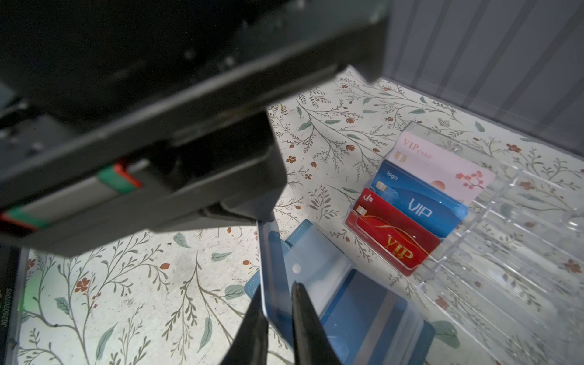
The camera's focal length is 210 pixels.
Query: Should the camera swing left or right to bring the blue credit card at column 439, row 213 toward the centre of the view?
Result: Right.
Query: If a loop walks image rows from top to bottom, which of the pink-white card at column 457, row 176 or the red VIP card at column 400, row 240 does it hit last?
Result: The red VIP card.
Query: Measuring in pixels up from the bottom edge of the photo, is the pink-white card at column 457, row 176 at a greater height than the red VIP card at column 400, row 240?
Result: Yes.
